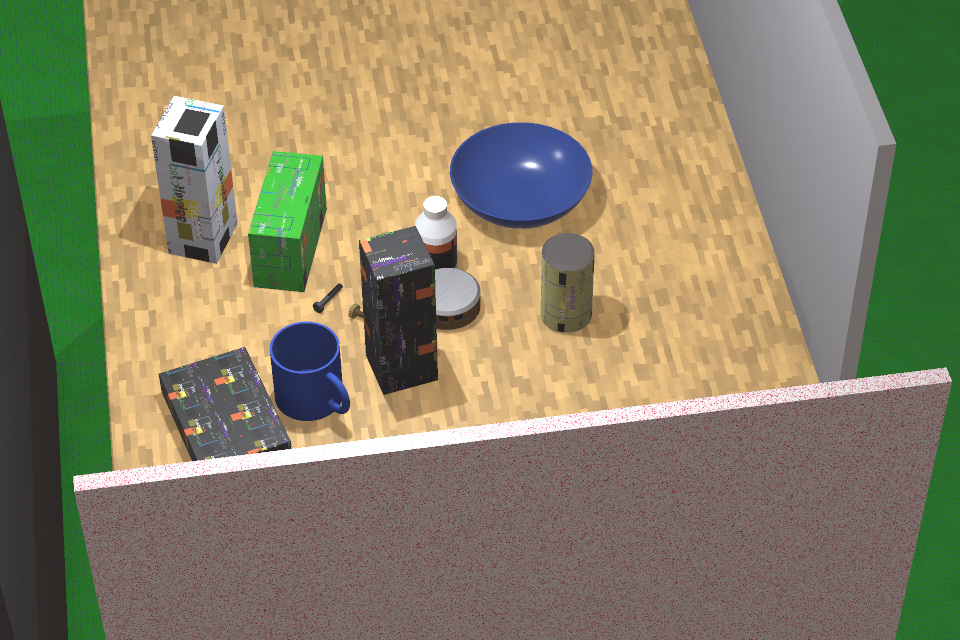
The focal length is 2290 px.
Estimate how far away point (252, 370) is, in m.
2.834
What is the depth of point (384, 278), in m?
2.703
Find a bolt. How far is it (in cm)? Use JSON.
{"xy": [327, 298], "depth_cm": 295.1}
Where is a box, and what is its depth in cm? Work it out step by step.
Location: (223, 407)
Edge pixels: (179, 431), (266, 392)
Span in the image = sqrt((266 - 179)^2 + (431 - 392)^2) = 95 px
True span ≈ 11.7 cm
Depth = focal length * true span / span in the image = 2290 * 11.7 / 95 = 282.0 cm
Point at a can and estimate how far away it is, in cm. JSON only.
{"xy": [456, 298], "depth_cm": 291.7}
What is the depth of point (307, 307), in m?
2.956
